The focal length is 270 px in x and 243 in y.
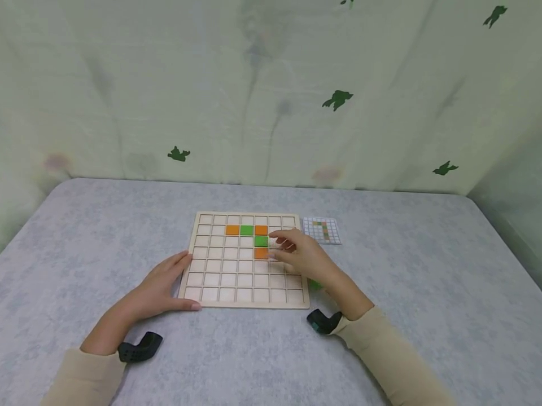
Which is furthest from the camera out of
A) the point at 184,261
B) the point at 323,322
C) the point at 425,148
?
the point at 425,148

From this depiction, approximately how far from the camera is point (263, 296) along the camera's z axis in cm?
46.8

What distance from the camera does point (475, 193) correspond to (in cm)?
69.6

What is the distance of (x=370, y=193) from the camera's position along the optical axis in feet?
2.23

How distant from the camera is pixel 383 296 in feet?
1.61

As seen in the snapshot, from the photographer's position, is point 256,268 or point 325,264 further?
point 256,268

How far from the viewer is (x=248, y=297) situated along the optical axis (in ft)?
1.52

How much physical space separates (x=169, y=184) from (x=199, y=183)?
0.235 feet

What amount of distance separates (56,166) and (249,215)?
1.495 ft

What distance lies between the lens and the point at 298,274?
19.63 inches

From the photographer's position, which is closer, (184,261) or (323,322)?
(323,322)

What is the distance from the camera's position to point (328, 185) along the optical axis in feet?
2.22

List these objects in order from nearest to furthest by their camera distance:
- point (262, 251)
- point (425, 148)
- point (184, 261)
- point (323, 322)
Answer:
1. point (323, 322)
2. point (184, 261)
3. point (262, 251)
4. point (425, 148)

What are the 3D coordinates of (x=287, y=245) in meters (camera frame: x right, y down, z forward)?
(0.031, 0.089, 0.511)

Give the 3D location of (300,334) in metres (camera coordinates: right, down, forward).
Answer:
(0.046, 0.232, 0.432)

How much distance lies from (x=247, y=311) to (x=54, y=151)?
21.58 inches

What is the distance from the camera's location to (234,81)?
1.520 ft

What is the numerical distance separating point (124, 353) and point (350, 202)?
1.750ft

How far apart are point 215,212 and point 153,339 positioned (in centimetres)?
28.7

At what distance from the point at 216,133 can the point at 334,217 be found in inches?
12.76

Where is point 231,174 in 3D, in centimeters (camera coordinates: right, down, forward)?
(-9.4, -7.4, 63.8)

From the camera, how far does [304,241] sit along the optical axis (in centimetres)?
45.8

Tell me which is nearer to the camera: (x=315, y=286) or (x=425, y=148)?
(x=315, y=286)
